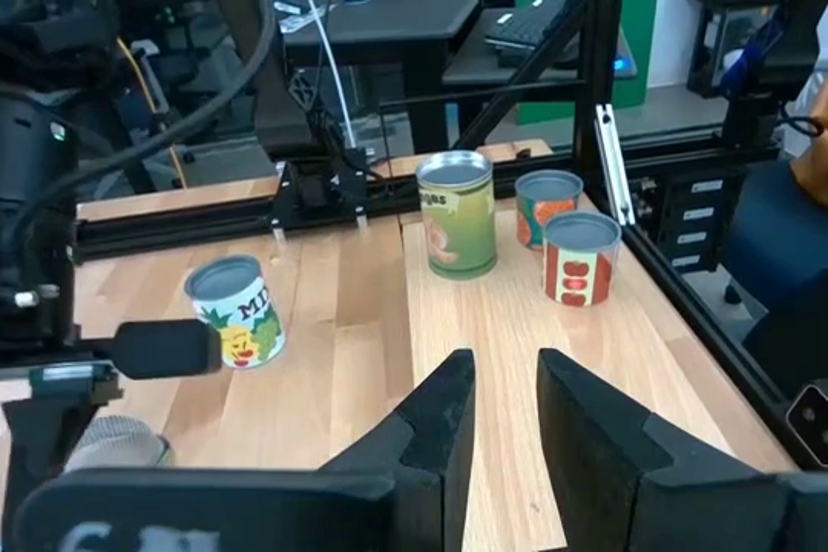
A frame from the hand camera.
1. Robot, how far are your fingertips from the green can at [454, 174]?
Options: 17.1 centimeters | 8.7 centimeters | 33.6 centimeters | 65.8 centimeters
33.6 centimeters
